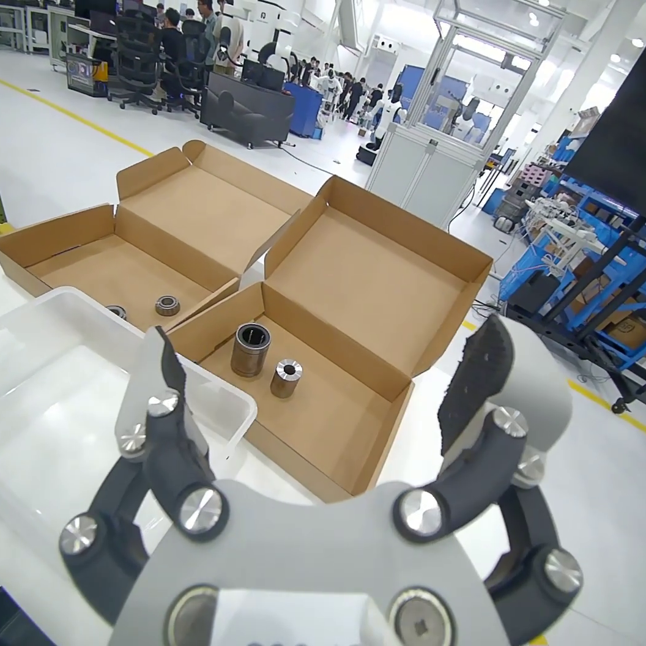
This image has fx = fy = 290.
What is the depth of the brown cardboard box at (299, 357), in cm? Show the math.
Physical size ≈ 43.8 cm
Edges: (253, 444), (385, 201)
Apparent size = √((385 - 253)² + (444 - 201)²) = 277 px
Depth = focal length × physical size / apparent size = 290 × 43.8 / 277 = 45.9 cm
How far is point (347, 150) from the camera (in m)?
4.444
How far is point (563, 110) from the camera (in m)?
3.541
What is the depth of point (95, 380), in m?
0.379
